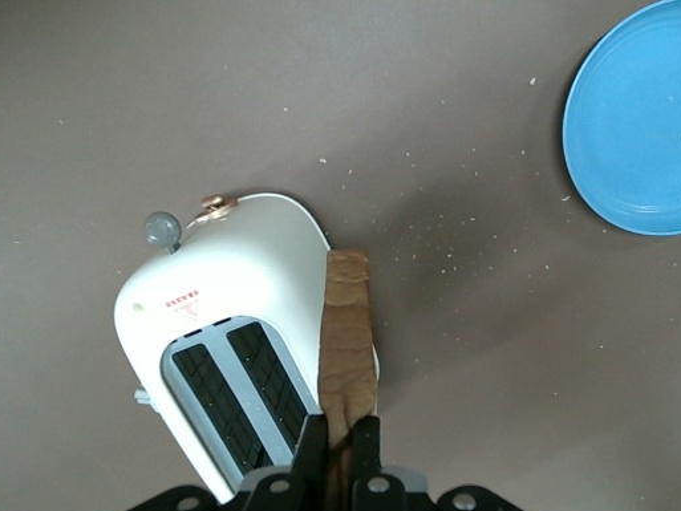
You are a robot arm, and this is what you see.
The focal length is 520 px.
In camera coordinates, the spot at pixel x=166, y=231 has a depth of 34 cm.
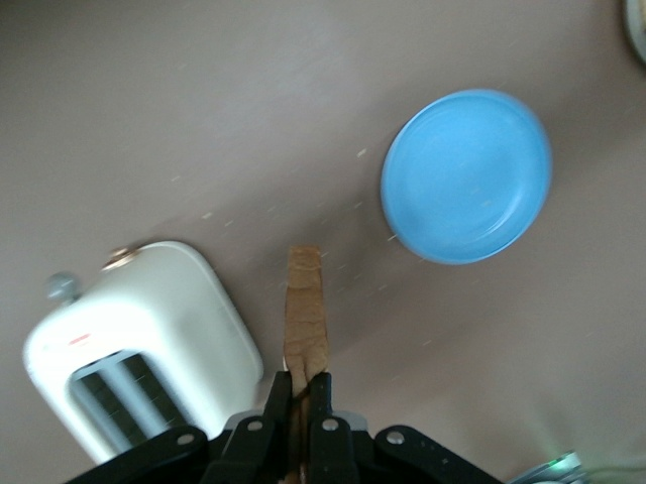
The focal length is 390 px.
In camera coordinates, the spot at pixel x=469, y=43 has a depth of 43 cm.
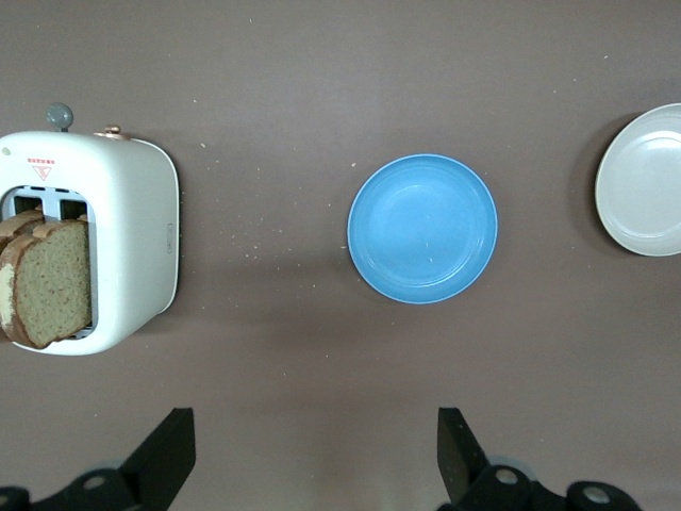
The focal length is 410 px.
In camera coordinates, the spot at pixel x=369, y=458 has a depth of 64 cm.
